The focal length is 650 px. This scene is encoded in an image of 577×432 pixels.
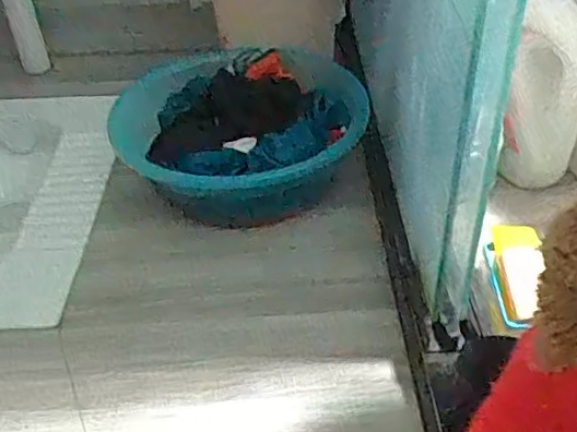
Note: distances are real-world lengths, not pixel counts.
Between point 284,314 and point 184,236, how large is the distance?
183 millimetres

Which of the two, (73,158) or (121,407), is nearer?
(121,407)

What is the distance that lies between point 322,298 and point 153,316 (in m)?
0.200

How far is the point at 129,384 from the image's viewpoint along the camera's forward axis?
2.231ft

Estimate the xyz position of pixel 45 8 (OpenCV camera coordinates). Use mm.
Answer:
(-460, -394, 1220)

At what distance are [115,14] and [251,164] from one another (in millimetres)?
591

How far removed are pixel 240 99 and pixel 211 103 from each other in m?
0.044

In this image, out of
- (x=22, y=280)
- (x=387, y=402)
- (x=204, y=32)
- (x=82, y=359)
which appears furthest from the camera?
(x=204, y=32)

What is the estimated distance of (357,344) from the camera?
2.301 feet

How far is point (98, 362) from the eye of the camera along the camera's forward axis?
0.707 metres

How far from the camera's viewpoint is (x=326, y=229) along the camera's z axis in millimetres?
847

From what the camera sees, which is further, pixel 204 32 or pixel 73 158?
pixel 204 32

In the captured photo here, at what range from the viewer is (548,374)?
0.893 ft

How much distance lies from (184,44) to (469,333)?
37.22 inches

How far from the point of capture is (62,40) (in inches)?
51.17

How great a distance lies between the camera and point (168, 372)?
2.259 feet

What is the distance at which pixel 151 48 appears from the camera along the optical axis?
1344 mm

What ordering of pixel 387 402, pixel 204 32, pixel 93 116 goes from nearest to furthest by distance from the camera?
pixel 387 402 → pixel 93 116 → pixel 204 32

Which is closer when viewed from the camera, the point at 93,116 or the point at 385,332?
the point at 385,332

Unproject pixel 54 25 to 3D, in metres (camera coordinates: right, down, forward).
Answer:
(-0.460, -0.374, 1.267)

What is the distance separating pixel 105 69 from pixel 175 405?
915mm

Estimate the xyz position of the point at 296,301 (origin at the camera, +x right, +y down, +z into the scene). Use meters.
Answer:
(0.010, 0.103, 0.777)

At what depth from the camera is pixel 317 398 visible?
0.652m
